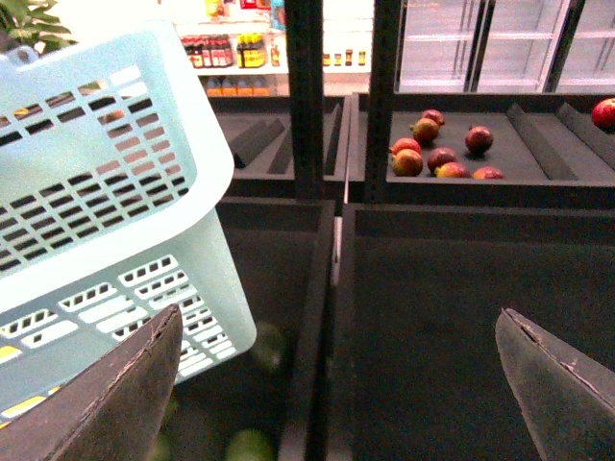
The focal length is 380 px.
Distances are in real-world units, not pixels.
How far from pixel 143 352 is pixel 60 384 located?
0.647 feet

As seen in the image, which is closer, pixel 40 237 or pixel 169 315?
pixel 169 315

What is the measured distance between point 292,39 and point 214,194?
53.7 cm

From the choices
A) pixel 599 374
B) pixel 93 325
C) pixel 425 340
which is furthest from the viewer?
pixel 425 340

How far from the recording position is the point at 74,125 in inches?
12.94

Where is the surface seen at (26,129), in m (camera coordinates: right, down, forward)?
(-0.251, -0.095, 0.339)

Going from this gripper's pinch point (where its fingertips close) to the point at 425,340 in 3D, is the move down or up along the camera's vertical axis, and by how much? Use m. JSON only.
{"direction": "down", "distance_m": 0.143}

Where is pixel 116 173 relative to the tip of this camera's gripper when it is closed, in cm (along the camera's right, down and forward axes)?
(-19.0, -8.2, 26.3)

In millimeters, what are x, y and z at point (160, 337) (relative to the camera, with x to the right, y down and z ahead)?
(-33, 23, 85)

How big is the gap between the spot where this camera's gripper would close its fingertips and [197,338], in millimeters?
192

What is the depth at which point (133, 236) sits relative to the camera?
0.160 metres

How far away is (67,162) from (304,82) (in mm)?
429

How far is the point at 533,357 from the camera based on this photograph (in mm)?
85

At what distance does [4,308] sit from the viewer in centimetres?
14.6

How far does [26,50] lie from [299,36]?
1.345 feet

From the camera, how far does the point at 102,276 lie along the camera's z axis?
6.17 inches

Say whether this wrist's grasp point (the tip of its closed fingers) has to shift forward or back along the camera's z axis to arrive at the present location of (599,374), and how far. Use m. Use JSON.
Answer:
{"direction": "back", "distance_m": 0.026}

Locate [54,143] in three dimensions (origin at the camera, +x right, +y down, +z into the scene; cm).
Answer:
(-22.3, -8.1, 33.4)

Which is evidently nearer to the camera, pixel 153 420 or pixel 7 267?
pixel 153 420

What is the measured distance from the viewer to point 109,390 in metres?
0.069

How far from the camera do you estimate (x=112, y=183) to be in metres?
0.390

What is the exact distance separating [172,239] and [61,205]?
286 mm

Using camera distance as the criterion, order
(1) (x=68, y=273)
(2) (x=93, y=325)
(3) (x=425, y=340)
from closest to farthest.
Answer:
(1) (x=68, y=273) → (2) (x=93, y=325) → (3) (x=425, y=340)

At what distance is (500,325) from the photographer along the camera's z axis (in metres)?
0.100

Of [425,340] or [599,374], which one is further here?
[425,340]

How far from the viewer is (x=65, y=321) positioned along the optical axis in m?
0.202

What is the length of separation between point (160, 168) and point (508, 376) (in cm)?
35.2
